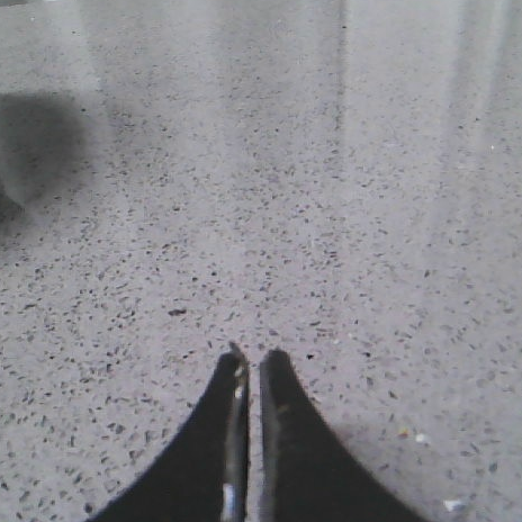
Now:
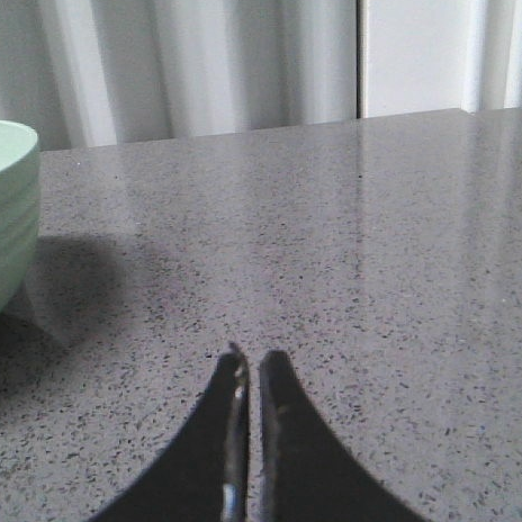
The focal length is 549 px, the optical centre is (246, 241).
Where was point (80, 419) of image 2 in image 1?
[37, 271]
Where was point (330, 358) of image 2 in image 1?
[305, 208]
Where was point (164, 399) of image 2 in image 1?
[128, 251]
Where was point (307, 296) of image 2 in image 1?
[283, 148]
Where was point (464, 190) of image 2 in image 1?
[456, 39]
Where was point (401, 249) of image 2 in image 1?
[385, 99]
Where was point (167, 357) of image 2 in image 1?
[131, 211]
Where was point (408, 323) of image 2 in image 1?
[390, 172]
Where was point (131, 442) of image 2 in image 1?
[92, 292]
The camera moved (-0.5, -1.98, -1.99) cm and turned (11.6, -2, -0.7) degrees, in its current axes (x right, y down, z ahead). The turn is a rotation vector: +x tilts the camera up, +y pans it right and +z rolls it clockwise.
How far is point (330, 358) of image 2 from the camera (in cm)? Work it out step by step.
Match in image 1: (305, 208)
Lens distortion: small
Corrected for the turn = (305, 208) rotated by (-11.6, 2, 0.7) degrees = (325, 321)
Disparity in y = 321 - 358 = -37 px
Pixels from centre = 321 - 241 = 80 px
Depth = (focal length * move down - pixels from centre * move ahead) / disparity = (549 * (-1.98) - 80 * (-1.99)) / (-37) = (-1087.02 - (-159.2)) / (-37) = -927.82 / (-37) = 25.1 cm
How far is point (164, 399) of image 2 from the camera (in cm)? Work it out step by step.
Match in image 1: (128, 251)
Lens distortion: small
Corrected for the turn = (128, 251) rotated by (-11.6, 2, 0.7) degrees = (145, 362)
Disparity in y = 362 - 399 = -37 px
Pixels from centre = 362 - 241 = 121 px
Depth = (focal length * move down - pixels from centre * move ahead) / disparity = (549 * (-1.98) - 121 * (-1.99)) / (-37) = (-1087.02 - (-240.79)) / (-37) = -846.23 / (-37) = 22.9 cm
